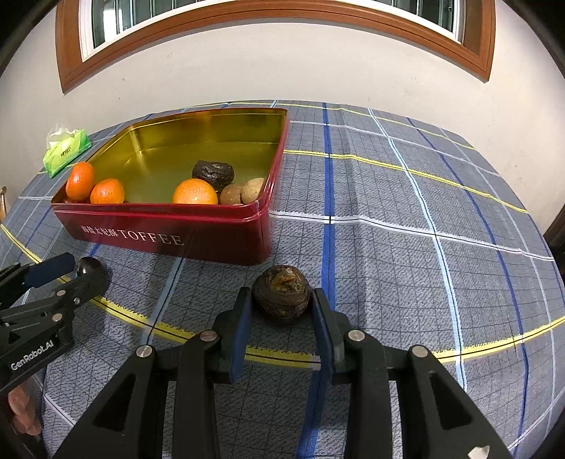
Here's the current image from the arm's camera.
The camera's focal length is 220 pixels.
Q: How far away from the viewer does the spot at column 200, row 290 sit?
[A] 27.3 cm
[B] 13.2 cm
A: [B]
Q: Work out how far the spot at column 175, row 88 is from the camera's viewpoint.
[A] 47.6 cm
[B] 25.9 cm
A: [A]
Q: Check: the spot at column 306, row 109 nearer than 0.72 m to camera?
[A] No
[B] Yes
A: [B]
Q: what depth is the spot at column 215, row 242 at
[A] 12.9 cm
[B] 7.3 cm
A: [A]
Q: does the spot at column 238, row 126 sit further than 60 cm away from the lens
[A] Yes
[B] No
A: [B]
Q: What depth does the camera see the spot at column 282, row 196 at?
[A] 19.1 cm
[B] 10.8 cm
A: [A]
